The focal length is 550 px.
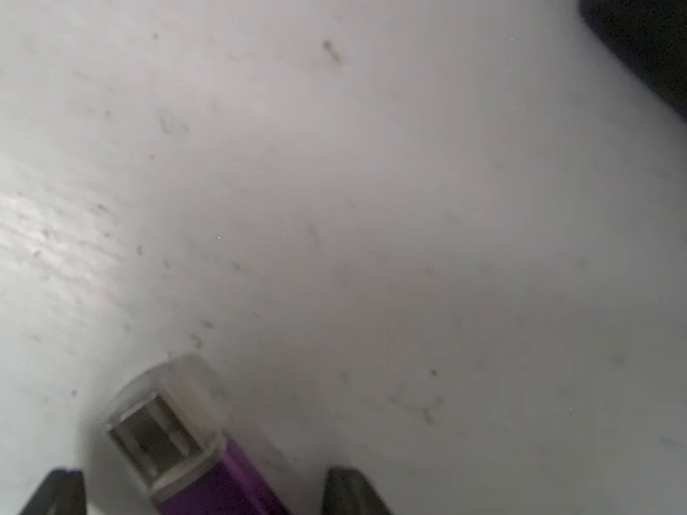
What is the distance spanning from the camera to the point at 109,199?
0.270ft

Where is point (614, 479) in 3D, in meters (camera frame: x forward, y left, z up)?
(0.113, -0.042, -0.033)

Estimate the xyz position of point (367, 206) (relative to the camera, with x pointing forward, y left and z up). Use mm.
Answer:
(90, -3, 8)

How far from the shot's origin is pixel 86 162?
80 mm

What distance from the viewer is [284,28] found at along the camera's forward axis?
3.12 inches

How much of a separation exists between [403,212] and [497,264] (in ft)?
0.05

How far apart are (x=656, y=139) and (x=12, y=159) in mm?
97

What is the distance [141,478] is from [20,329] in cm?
3.2

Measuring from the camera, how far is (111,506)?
3.99 inches

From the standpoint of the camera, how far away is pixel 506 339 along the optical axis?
10.2 cm

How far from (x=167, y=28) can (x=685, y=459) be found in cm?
10.6

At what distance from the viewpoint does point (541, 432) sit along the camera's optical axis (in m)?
0.11

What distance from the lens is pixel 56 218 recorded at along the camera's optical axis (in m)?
0.08

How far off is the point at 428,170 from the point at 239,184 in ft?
0.09

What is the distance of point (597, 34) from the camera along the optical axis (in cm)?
8.6

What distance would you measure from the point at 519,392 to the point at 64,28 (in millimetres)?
92

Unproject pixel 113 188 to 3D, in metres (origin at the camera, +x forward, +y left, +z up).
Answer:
(0.082, 0.036, 0.010)

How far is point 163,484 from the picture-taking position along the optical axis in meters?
0.09
